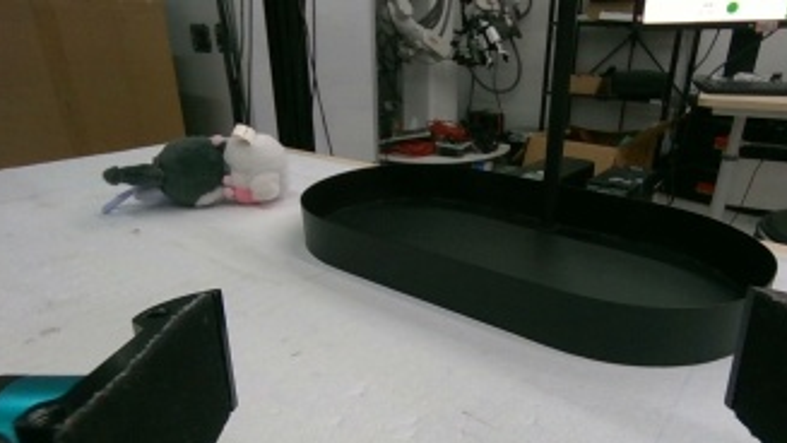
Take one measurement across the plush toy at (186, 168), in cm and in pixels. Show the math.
Real size ~ 13.6 cm
Edge pixels: (104, 174), (282, 162)
Apparent size = sqrt((282 - 104)**2 + (174 - 162)**2) = 178 px
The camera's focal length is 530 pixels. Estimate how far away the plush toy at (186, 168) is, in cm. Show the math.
Depth = focal length * real size / apparent size = 530 * 13.6 / 178 = 40.5 cm
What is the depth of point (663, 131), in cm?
249.7
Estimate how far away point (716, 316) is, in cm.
21.8
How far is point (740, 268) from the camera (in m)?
0.295
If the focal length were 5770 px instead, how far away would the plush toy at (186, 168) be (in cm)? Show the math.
Depth = focal length * real size / apparent size = 5770 * 13.6 / 178 = 440.9 cm
